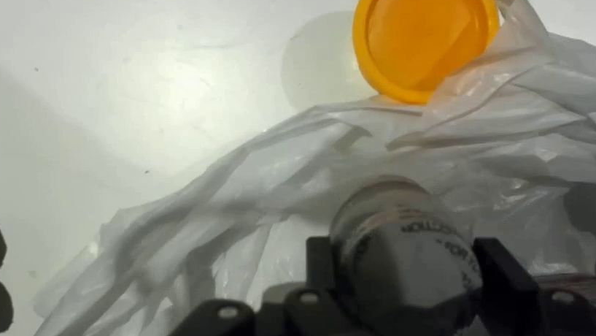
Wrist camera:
depth of the spot at (190, 137)
Round it. Spell it out.
Answer: Twenty-five centimetres.
Can you tell me whether the spot at (439, 280) or the spot at (111, 186) is closer to the camera?
Answer: The spot at (439, 280).
Can you tell how far the spot at (301, 21) is from the camera? Round it. Spell it out.
Answer: Twenty-four centimetres.
Which is nearer in depth, the spot at (486, 99) or the spot at (179, 101)?
Answer: The spot at (486, 99).
What's the z-distance of the spot at (436, 158) from the camera? Round it. Spell it out.
Answer: Twenty-one centimetres.
